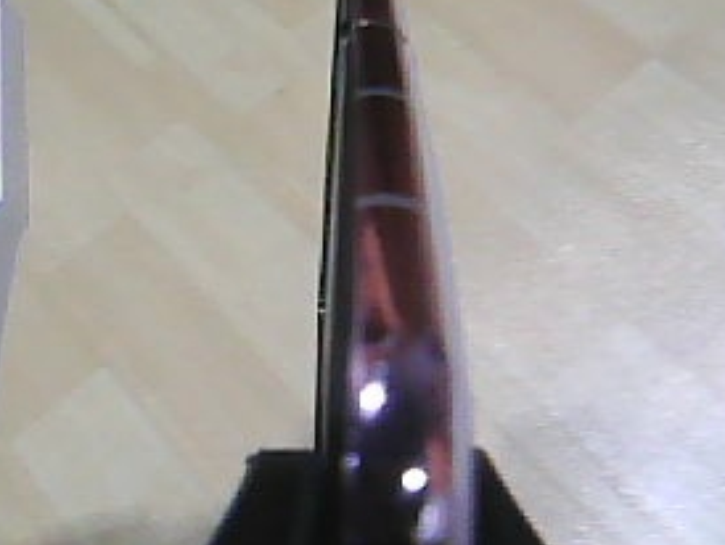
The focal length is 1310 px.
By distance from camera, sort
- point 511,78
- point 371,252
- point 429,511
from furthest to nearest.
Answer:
point 511,78, point 371,252, point 429,511

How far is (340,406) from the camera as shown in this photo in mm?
102

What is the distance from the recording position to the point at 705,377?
3.953 ft

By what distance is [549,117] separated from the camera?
137.6cm

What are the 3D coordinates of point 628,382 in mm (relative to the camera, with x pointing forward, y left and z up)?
(1217, -247, -102)

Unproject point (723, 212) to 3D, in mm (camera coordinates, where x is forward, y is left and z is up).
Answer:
(1280, -353, 58)

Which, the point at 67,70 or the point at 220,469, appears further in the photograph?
the point at 67,70

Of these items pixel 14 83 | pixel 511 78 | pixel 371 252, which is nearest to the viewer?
pixel 371 252

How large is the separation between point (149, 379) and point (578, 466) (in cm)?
43.5

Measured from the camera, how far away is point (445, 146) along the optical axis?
1.380 meters

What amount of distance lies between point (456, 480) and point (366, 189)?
0.036 meters

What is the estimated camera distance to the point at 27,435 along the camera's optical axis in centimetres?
132.2

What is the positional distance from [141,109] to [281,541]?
143.6 cm

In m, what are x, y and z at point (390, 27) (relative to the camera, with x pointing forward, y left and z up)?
(0.158, -0.003, 0.030)

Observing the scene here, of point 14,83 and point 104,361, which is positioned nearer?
point 14,83

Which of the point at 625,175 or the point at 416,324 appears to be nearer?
the point at 416,324

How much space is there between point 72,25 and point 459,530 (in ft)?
5.129

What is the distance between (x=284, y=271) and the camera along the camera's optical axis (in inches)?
53.25

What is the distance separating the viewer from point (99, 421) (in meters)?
1.311

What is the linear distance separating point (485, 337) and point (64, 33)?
671mm

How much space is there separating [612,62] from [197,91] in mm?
468

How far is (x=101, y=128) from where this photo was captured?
149.5cm

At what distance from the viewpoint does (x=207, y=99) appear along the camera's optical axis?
1484 mm
